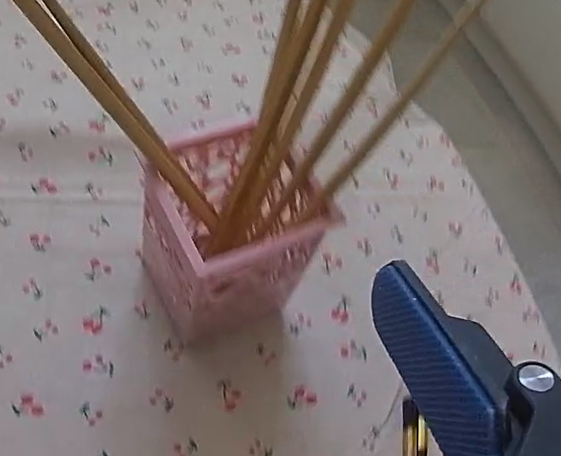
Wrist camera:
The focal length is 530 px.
<question>Depth check: is the surface at 452,238 in front of the surface at 9,206 from the camera's point of view?</question>
<answer>No</answer>
<question>Depth check: is the surface at 284,90 in front of the surface at 51,90 from the camera's point of view?</question>
<answer>Yes</answer>
<question>Depth check: is the surface at 84,225 in front of the surface at 250,181 from the camera's point of view?</question>
<answer>No</answer>
